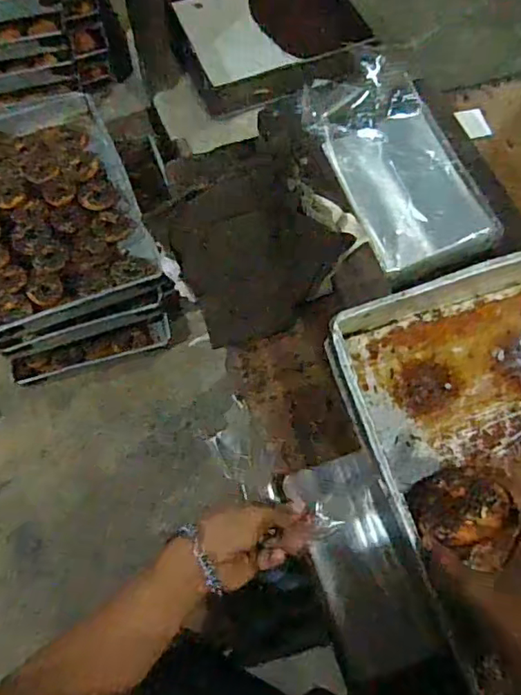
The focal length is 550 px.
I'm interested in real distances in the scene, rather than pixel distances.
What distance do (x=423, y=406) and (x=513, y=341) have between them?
125mm

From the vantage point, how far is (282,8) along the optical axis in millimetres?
1807

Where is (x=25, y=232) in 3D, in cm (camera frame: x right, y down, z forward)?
(-56.1, -27.3, 127.2)

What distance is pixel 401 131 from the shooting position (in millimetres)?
655

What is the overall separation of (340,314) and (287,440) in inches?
5.93

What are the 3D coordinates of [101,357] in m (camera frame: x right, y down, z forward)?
(-0.415, 0.025, 1.414)

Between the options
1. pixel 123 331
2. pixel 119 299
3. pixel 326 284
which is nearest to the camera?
pixel 326 284

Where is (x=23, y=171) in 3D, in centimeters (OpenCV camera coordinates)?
(-59.8, -44.5, 134.3)

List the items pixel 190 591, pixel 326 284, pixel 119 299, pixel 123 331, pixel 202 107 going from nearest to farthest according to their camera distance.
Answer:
pixel 190 591, pixel 326 284, pixel 119 299, pixel 123 331, pixel 202 107

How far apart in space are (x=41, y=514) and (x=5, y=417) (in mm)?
260

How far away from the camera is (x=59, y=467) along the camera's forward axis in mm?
1395

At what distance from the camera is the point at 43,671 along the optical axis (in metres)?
0.37

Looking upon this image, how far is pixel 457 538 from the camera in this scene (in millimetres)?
438

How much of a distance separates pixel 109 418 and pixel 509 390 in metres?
1.11

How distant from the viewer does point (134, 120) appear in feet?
5.62

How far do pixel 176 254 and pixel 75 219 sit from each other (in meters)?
0.76

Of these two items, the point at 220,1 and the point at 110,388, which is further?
the point at 220,1

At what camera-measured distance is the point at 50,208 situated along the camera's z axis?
4.256 feet

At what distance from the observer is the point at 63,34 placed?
154.0 centimetres

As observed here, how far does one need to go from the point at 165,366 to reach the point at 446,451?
1040 mm

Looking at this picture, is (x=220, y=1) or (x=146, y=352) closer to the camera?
(x=146, y=352)

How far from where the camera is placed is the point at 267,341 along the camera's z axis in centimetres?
60.9

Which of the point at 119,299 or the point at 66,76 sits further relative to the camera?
the point at 66,76
